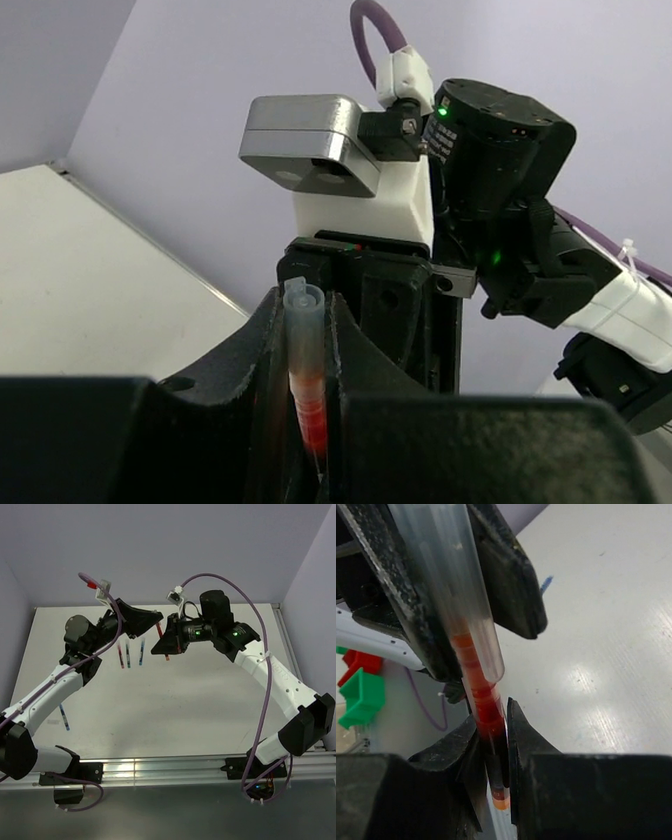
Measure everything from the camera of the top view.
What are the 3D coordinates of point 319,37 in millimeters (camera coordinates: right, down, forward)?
(-24, -317, 671)

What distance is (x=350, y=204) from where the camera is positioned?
18.1cm

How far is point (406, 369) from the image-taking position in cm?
17.5

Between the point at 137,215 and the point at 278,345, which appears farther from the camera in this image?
the point at 137,215

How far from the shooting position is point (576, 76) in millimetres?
636

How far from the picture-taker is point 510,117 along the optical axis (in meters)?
0.20

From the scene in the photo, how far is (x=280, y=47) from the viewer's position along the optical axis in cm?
68.6

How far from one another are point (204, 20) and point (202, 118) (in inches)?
5.74

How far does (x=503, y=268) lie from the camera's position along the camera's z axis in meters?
0.27

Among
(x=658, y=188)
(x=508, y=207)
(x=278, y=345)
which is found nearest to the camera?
(x=278, y=345)

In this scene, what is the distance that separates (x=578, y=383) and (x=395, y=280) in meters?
0.40

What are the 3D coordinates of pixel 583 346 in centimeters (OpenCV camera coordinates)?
(24.9, 9.5, 46.4)

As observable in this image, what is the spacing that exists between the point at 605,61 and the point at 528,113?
0.53 metres

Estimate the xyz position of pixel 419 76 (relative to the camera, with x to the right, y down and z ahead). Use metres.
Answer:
(0.028, -0.059, 0.154)

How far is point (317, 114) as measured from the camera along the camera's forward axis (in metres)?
0.15

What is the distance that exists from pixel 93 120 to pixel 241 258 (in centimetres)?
34.6

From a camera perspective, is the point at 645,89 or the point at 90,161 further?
the point at 90,161

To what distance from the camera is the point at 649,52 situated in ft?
2.01

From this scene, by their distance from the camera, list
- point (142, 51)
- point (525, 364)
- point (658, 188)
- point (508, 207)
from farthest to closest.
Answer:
point (525, 364)
point (142, 51)
point (658, 188)
point (508, 207)

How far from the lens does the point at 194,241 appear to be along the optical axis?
2.699 ft

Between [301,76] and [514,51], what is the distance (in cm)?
30.7

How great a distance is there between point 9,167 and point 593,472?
85.3 centimetres

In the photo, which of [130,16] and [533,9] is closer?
[533,9]
